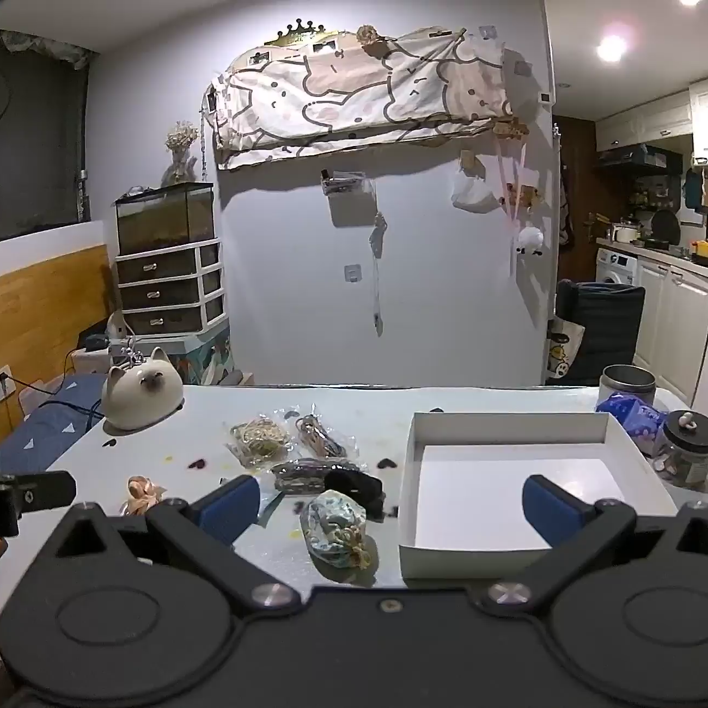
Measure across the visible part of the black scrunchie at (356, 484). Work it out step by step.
True size ≈ 7.9 cm
Edges: (330, 470), (383, 506)
Size in pixels = sqrt((383 - 330)^2 + (506 - 470)^2) = 64 px
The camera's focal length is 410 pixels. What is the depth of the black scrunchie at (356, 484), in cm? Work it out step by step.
Depth = focal length * true size / size in pixels = 410 * 7.9 / 64 = 50.6 cm
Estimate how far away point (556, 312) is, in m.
1.413
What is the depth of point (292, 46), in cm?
99.0
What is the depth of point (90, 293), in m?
1.220
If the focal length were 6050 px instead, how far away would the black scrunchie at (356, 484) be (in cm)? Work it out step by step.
Depth = focal length * true size / size in pixels = 6050 * 7.9 / 64 = 746.8 cm
